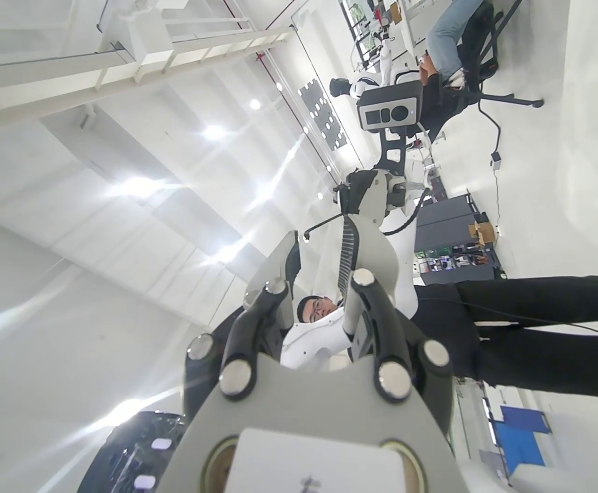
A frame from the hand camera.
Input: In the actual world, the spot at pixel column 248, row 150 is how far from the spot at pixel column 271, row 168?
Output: I get 0.69 m.
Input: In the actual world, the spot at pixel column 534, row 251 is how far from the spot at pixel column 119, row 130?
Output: I get 5.91 m.
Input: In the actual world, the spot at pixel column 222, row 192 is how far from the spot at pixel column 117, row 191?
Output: I get 1.54 m.
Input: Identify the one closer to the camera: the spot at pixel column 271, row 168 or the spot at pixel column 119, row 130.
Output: That would be the spot at pixel column 119, row 130.
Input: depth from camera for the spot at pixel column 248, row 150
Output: Approximately 4.88 m.
